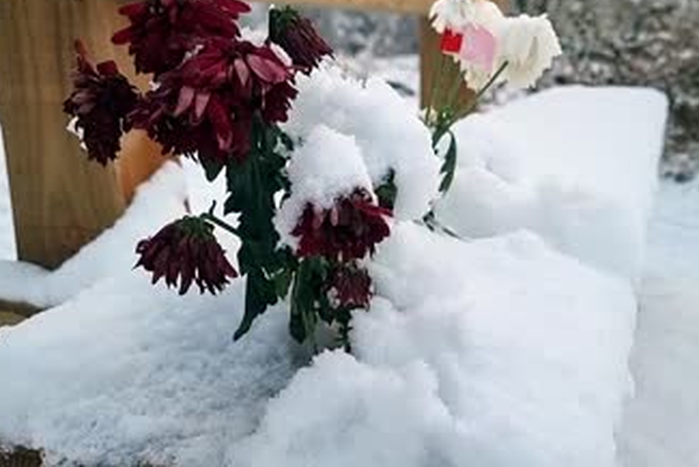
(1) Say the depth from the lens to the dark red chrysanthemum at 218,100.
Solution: Maybe 0.630 metres.
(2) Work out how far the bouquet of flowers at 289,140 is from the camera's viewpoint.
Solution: About 0.725 metres from the camera.
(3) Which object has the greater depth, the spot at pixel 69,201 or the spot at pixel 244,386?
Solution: The farther one is the spot at pixel 69,201.
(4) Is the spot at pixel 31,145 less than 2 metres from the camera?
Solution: Yes
